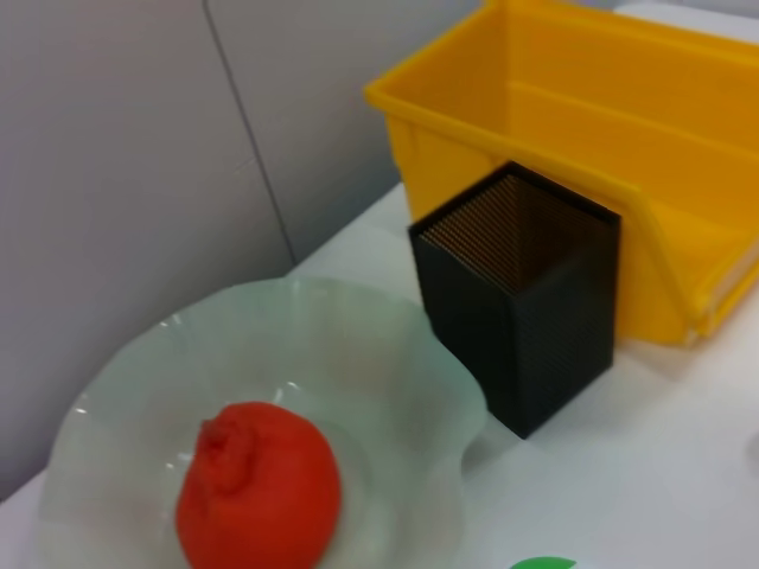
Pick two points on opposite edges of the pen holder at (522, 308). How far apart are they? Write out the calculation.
True size ≈ 12.7 cm
Edge pixels: (465, 191), (599, 375)
Size in the image = √((599 - 465)² + (375 - 191)²) = 228 px
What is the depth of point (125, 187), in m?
0.45
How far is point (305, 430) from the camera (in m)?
0.36
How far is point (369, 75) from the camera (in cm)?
57.8
